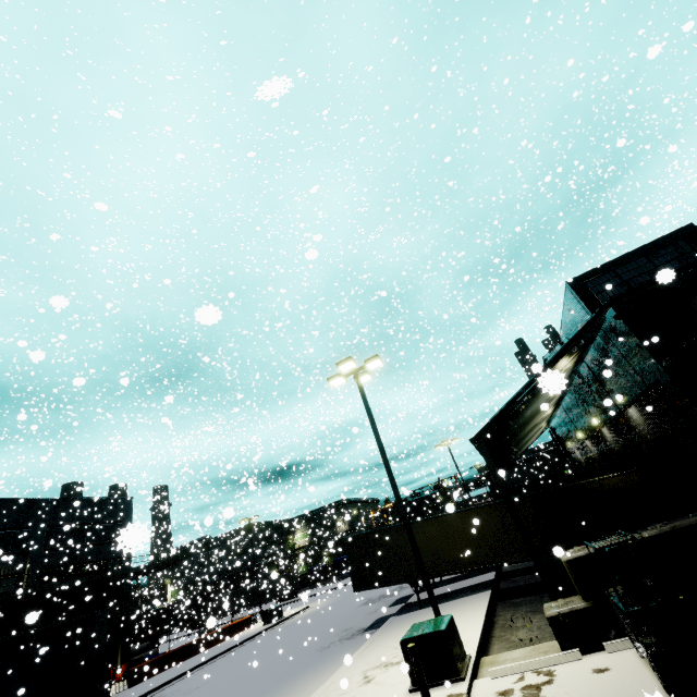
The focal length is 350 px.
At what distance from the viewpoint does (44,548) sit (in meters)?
29.2

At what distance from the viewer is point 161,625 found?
234 ft

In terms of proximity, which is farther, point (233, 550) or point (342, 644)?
point (233, 550)

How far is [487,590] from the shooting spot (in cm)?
1675

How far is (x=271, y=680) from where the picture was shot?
50.1 feet

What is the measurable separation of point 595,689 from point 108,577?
120 feet

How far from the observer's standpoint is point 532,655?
9328 mm

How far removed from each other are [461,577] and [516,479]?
5767 cm

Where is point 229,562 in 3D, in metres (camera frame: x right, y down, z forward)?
(-25.98, 46.63, 75.94)

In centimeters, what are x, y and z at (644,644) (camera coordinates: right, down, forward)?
(526, 526, 620)

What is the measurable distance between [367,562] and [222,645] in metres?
19.5

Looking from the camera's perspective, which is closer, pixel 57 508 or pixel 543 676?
pixel 543 676

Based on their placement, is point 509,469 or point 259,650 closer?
point 259,650

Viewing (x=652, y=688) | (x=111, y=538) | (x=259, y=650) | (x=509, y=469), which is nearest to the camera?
(x=652, y=688)

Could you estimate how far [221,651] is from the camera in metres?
25.5

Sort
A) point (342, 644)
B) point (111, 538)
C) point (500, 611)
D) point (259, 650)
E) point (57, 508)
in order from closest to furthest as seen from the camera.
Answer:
point (500, 611), point (342, 644), point (259, 650), point (57, 508), point (111, 538)

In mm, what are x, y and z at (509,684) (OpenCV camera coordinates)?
(3691, 7720, 8008)

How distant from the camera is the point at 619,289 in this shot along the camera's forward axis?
14.6 metres

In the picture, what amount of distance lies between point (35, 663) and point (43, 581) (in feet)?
33.7

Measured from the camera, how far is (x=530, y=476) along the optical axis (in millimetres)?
71062

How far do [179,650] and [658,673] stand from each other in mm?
33624

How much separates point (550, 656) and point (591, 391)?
12770mm

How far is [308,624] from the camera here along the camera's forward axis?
26.4m
